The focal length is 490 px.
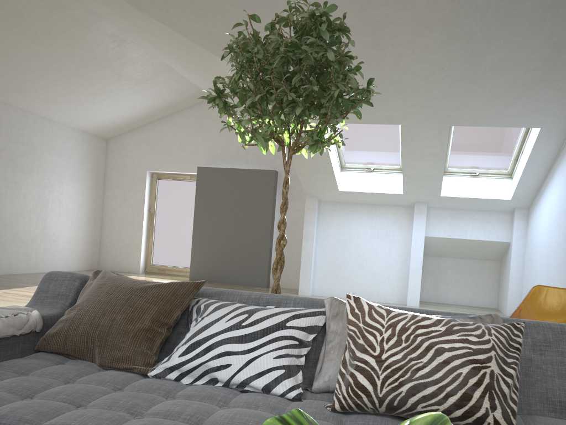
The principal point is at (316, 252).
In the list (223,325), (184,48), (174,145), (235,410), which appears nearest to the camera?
(235,410)

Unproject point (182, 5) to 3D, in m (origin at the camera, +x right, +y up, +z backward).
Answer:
(-1.35, 2.48, -4.92)

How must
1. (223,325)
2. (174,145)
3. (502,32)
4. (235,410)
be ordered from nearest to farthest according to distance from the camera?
1. (235,410)
2. (223,325)
3. (502,32)
4. (174,145)

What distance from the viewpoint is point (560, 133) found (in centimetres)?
589

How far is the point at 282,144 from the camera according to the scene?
7.76ft

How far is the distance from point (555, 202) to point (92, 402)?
6177 mm

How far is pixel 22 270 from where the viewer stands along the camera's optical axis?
850 centimetres

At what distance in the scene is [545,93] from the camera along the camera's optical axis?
530 centimetres

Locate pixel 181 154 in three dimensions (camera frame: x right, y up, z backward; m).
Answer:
(-2.79, 2.03, -10.07)

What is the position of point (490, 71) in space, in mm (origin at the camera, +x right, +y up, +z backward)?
(1813, 1900, -5124)

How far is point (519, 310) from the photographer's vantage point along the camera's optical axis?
11.9 feet

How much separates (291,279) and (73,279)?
750 cm

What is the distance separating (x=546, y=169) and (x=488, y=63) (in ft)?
7.38

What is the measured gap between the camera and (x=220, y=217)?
9552mm

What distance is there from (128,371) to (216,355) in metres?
0.35

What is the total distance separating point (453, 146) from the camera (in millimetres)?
7130

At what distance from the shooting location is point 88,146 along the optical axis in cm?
988

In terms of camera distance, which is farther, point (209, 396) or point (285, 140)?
point (285, 140)

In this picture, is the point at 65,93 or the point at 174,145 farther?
the point at 174,145

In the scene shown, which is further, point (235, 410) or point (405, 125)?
point (405, 125)

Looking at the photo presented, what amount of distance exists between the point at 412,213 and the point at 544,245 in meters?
2.26

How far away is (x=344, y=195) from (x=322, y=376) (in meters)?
6.78

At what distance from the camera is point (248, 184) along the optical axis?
9434 millimetres
